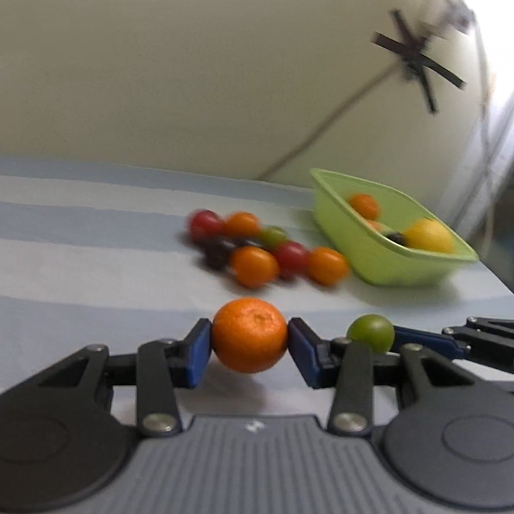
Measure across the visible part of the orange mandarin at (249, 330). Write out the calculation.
True size ≈ 3.3 cm
Endpoints: (249, 297), (249, 373)
Size in the image = 373 - 297 = 76 px
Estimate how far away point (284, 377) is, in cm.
18.3
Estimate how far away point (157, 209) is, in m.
0.30
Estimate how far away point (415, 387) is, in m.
0.07
